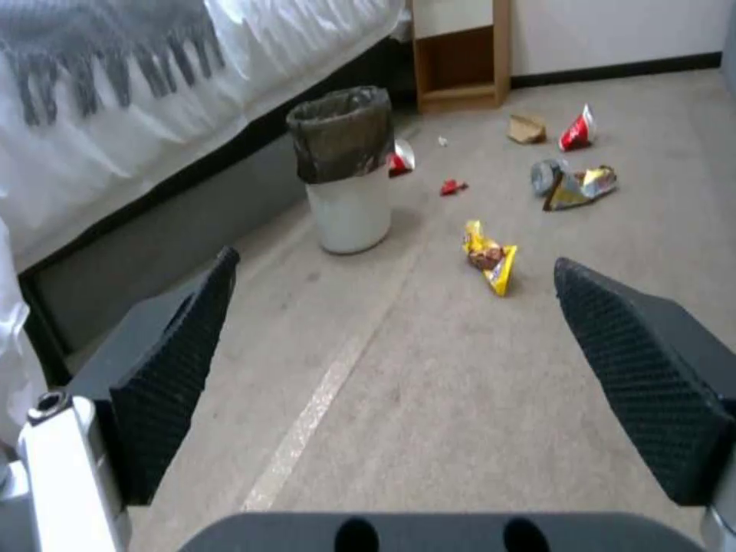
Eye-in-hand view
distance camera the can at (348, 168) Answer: 0.83 metres
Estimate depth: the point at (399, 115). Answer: 1.90 metres
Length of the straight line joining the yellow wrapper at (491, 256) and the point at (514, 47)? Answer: 1.42 metres
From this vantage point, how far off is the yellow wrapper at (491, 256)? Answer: 0.73 metres
